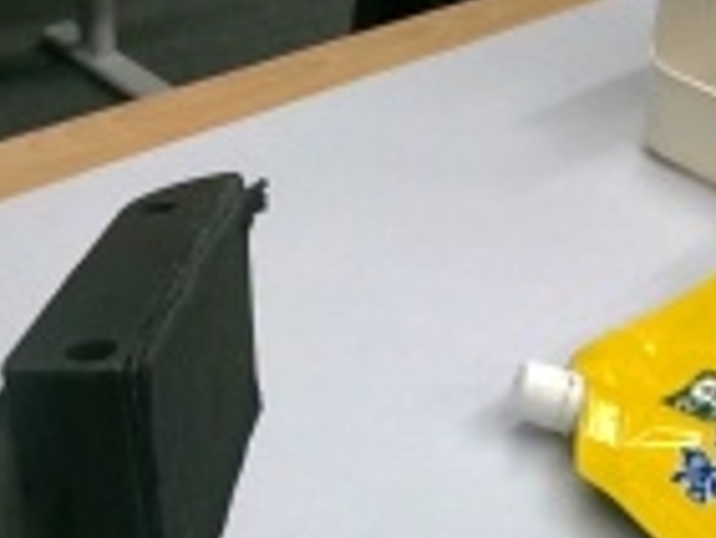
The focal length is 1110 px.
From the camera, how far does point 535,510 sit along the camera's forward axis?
13.56 inches

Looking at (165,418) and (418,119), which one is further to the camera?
(418,119)

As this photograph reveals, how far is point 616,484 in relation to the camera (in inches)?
13.22

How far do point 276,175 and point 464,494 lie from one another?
20.6cm

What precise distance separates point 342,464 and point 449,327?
0.280 ft

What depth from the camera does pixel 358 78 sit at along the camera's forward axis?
2.023 feet

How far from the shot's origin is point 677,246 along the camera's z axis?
480 millimetres

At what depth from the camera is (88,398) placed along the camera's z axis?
7.8cm

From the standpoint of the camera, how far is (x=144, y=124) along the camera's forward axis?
552 mm

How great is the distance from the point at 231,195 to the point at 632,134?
1.582ft

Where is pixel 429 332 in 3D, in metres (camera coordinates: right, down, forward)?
(0.028, 0.024, 0.417)

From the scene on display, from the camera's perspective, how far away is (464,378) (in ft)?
1.298

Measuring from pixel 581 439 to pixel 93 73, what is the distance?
1795mm

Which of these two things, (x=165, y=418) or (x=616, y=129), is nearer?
(x=165, y=418)

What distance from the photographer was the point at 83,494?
80 mm

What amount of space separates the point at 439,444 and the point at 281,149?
0.669ft

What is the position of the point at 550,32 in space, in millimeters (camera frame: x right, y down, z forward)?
(119, -143, 669)

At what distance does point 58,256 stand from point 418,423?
0.162 meters

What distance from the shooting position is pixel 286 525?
13.10 inches

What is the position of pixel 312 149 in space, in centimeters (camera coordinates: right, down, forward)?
(-2.0, -5.6, 52.6)
